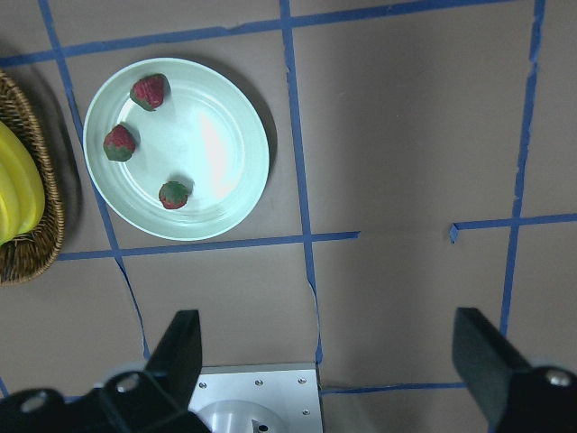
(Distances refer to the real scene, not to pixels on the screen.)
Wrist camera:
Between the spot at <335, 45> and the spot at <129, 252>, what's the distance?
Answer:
341 mm
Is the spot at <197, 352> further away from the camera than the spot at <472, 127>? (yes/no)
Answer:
no
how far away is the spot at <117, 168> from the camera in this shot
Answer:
466 mm
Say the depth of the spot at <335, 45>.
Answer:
415 mm
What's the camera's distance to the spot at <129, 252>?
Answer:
521 mm
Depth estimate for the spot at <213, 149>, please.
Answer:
456 mm
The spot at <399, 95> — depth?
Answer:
430 mm
